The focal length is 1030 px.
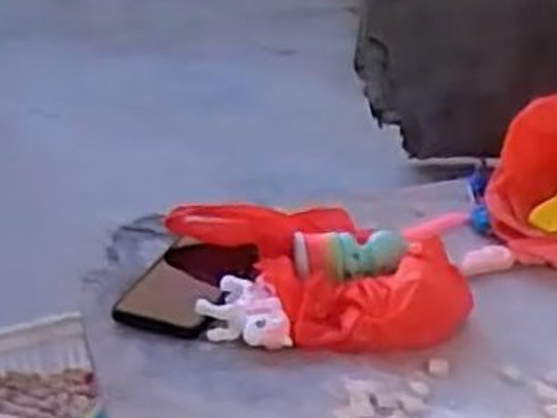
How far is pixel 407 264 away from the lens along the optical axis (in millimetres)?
902

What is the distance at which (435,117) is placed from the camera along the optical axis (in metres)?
2.234

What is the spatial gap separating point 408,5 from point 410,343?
1050 millimetres

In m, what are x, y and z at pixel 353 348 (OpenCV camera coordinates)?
(0.063, 0.117, 0.858)

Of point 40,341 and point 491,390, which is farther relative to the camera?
point 40,341

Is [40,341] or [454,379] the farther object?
[40,341]

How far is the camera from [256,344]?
86.5cm

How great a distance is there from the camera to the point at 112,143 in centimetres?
243.8

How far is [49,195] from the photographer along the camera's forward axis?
89.03 inches

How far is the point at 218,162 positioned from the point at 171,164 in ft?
0.371

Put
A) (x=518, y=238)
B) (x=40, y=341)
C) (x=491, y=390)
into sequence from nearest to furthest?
(x=491, y=390) → (x=518, y=238) → (x=40, y=341)

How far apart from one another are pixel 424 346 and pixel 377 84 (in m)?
1.198

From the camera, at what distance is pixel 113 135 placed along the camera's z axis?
2.452 meters

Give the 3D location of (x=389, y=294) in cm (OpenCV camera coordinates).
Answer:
(9.7, 7.4, 88.6)

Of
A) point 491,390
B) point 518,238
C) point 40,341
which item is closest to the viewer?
point 491,390

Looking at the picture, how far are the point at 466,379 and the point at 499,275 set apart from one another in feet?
0.643

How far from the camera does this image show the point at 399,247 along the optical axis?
3.047 ft

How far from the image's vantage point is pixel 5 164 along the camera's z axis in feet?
7.487

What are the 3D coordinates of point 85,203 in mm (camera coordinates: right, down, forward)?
(-427, -11, 2308)

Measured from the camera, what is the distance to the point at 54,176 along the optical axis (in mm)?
2335

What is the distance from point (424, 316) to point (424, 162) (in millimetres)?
1548

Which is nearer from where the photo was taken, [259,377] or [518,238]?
[259,377]

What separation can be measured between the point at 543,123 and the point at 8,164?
1515 millimetres
